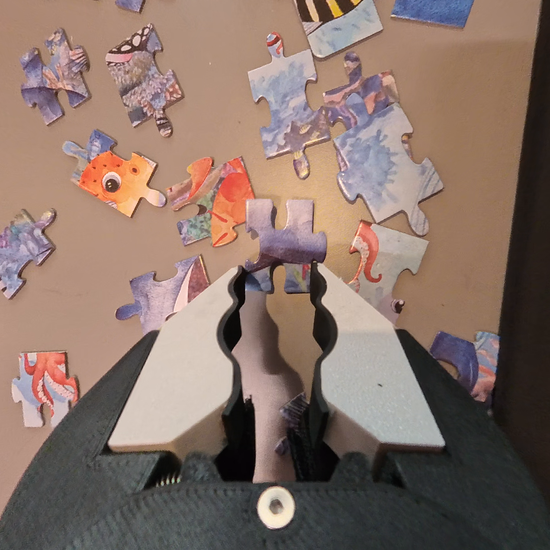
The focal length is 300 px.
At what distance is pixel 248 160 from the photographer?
166 mm

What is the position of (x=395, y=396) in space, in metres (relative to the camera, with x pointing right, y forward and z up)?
(0.029, 0.070, -0.030)

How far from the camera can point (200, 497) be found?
47mm

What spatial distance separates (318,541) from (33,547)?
0.149 ft

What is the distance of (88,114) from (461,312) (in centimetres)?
23.3

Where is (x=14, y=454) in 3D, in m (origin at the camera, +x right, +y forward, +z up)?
(-0.167, 0.185, -0.117)

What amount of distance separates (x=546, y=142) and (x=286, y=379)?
0.155 meters

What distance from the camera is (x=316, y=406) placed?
70 millimetres

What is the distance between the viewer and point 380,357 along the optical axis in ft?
0.266

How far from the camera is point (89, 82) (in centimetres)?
19.0

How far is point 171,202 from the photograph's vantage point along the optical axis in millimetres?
173

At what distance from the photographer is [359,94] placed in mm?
156

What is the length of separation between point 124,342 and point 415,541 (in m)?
0.172

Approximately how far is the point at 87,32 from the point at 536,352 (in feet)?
0.950

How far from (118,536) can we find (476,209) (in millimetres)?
168

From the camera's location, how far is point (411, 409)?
66 millimetres

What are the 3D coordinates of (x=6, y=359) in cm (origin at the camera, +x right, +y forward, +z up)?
(-17.3, 19.1, -5.6)

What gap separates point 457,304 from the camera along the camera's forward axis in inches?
5.48
